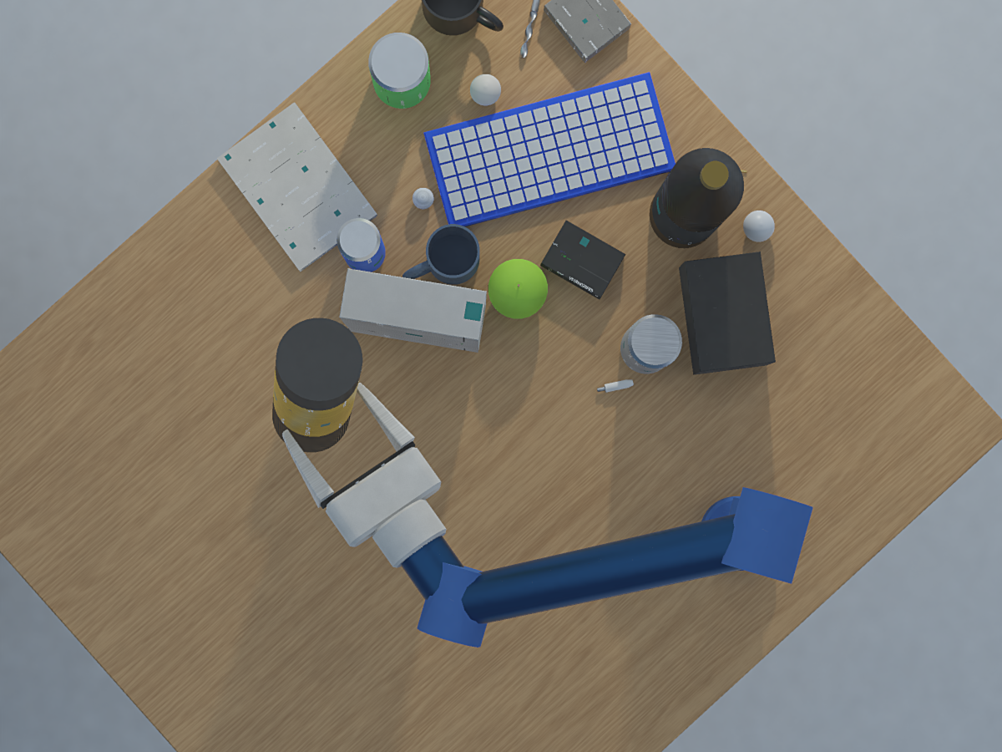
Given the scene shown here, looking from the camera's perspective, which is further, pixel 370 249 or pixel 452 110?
pixel 452 110

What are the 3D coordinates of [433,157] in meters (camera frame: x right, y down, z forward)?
(-0.086, -0.279, 2.328)

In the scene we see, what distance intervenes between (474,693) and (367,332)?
47.5 cm

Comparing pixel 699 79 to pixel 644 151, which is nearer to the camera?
pixel 644 151

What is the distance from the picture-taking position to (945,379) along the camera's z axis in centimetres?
233.6

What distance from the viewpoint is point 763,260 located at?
2341mm

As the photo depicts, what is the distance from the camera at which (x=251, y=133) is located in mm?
2326

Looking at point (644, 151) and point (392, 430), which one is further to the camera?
point (644, 151)

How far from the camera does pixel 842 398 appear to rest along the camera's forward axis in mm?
2332

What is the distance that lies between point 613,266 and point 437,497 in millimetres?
369

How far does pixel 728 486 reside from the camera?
2.324m

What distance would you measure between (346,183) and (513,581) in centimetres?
66.4

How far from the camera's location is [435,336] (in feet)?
7.113

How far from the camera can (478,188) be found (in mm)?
2324

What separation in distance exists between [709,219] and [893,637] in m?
1.382

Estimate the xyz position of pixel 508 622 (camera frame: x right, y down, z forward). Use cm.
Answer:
(1.0, 31.2, 231.0)

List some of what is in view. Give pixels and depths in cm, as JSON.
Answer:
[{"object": "plug", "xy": [615, 386], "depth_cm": 231.9}, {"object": "can", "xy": [361, 245], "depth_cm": 220.0}]

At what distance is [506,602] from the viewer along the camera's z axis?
190.0cm
